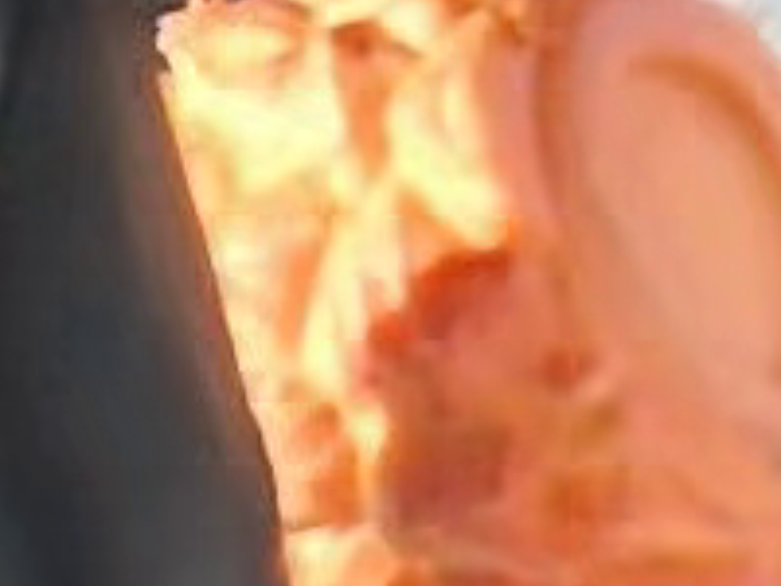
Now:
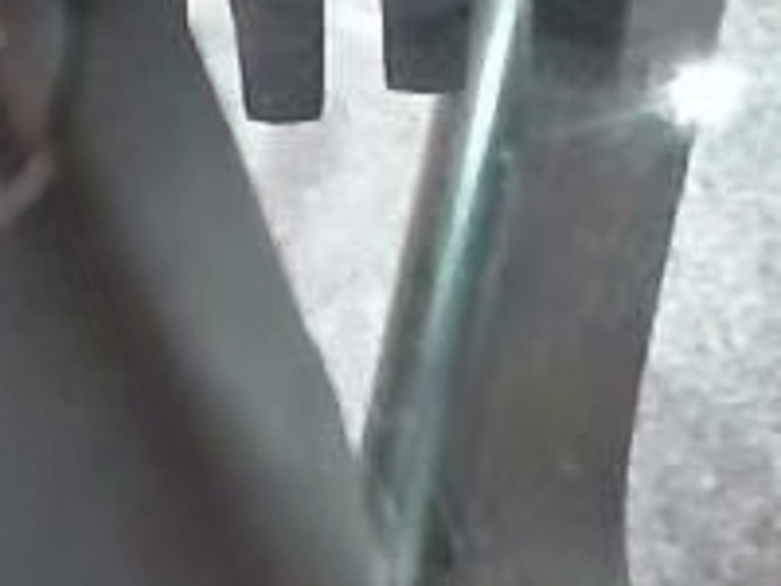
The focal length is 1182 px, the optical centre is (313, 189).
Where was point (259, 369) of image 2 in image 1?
moved
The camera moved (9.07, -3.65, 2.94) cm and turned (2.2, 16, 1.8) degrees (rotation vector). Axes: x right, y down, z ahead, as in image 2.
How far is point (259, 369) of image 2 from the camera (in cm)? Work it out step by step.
Match in image 1: it moved, so can't triangulate
Depth: about 7.1 cm
